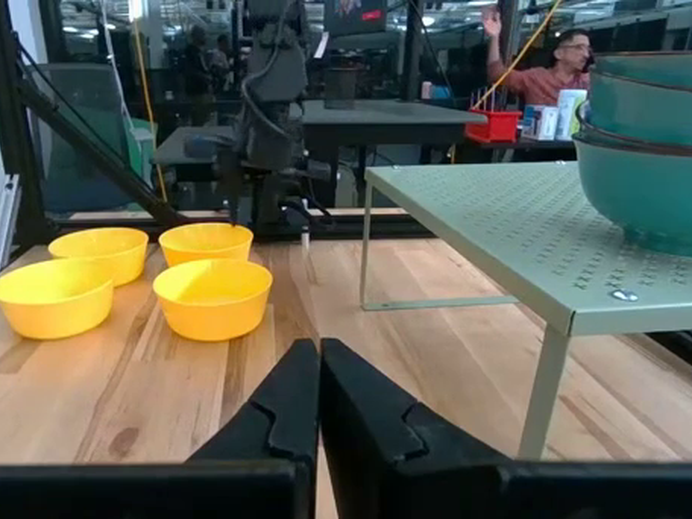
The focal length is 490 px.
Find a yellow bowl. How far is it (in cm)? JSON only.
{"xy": [213, 290], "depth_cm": 54.4}
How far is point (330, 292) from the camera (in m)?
0.583
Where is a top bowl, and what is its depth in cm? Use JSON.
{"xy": [223, 240], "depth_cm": 64.7}
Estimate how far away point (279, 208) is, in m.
0.751
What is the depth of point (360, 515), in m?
0.071
